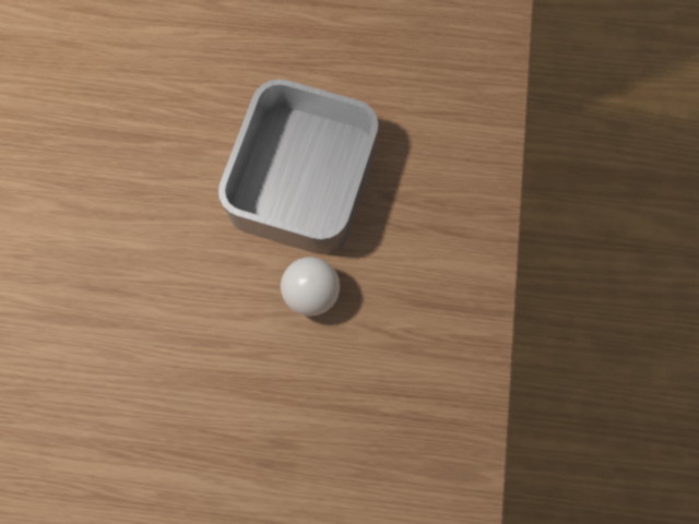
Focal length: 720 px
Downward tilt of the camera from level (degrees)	75
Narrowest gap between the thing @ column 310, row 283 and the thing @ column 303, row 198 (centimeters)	1.3
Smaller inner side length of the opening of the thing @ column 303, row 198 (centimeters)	11.7
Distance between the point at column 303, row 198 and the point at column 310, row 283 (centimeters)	11.5
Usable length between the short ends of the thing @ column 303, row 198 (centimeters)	13.8
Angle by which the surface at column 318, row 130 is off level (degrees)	0
